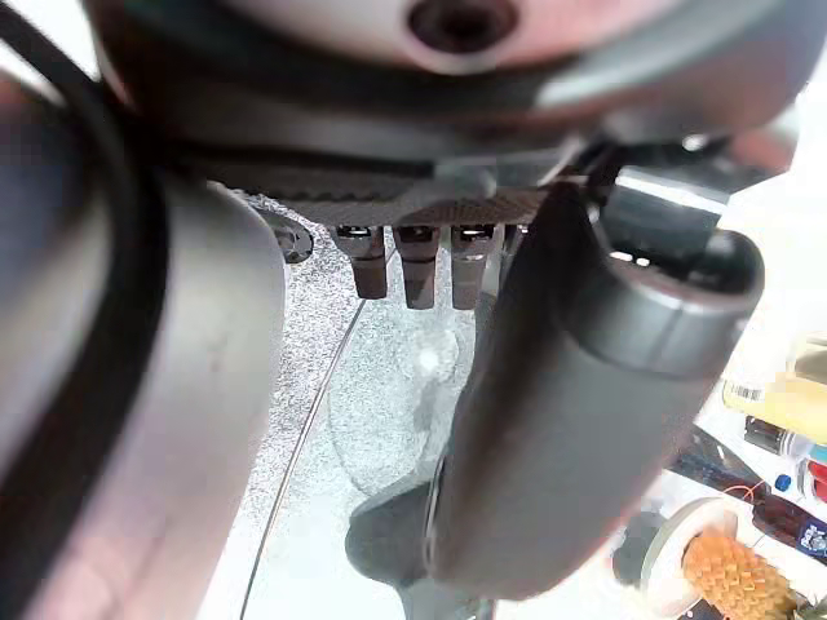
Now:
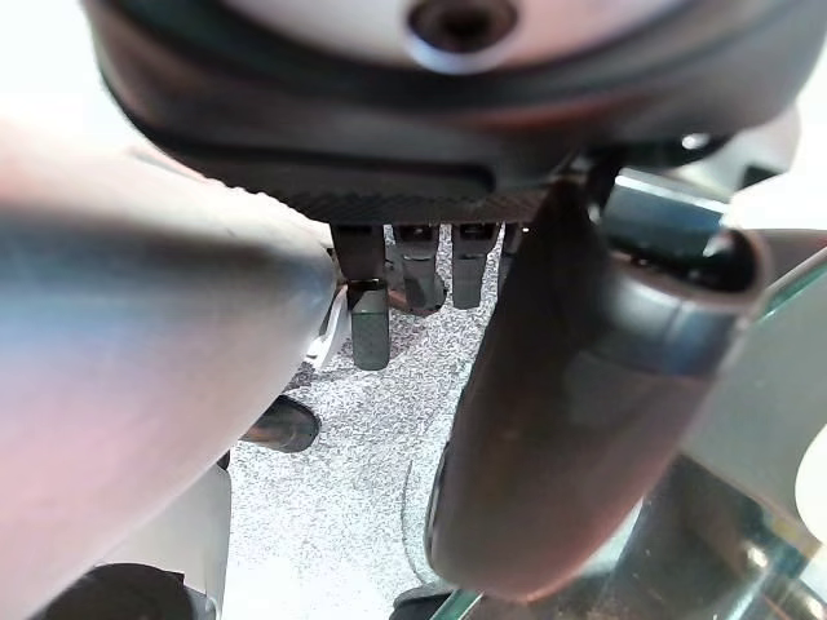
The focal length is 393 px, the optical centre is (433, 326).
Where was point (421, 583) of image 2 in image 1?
[369, 498]
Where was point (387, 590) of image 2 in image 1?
[340, 514]
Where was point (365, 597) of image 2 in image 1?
[322, 526]
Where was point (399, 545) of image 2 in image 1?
[340, 471]
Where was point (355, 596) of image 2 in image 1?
[314, 528]
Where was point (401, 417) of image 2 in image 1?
[307, 358]
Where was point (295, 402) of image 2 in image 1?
hidden
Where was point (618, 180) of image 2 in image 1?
on the gripper
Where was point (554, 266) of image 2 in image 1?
on the gripper
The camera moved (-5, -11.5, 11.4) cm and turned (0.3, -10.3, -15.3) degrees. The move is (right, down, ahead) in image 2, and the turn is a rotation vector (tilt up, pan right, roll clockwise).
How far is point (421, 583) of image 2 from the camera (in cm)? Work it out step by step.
Match in image 1: (369, 498)
Lens distortion: small
Corrected for the turn = (369, 498) rotated by (-0.3, 10.3, 15.3) degrees = (397, 483)
Shift in y = 483 - 583 = -100 px
Pixels from centre = 483 - 326 = 157 px
Depth = (focal length * move down - pixels from centre * move ahead) / shift = (393 * (-11.5) - 157 * 11.4) / (-100) = (-4519.5 - 1789.8) / (-100) = -6309.3 / (-100) = 63.1 cm
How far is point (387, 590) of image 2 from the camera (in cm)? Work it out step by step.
Match in image 1: (340, 514)
Lens distortion: small
Corrected for the turn = (340, 514) rotated by (-0.3, 10.3, 15.3) degrees = (367, 489)
Shift in y = 489 - 590 = -101 px
Pixels from centre = 489 - 326 = 163 px
Depth = (focal length * move down - pixels from centre * move ahead) / shift = (393 * (-11.5) - 163 * 11.4) / (-101) = (-4519.5 - 1858.2) / (-101) = -6377.7 / (-101) = 63.1 cm
